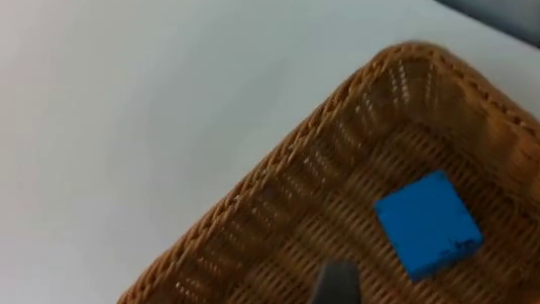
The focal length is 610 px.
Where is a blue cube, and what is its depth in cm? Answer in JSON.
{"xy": [431, 230], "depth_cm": 37.1}
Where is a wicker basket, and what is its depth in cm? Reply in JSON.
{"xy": [416, 112], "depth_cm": 44.5}
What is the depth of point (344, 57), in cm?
49.2
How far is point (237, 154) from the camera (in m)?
0.479
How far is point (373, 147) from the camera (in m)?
0.446
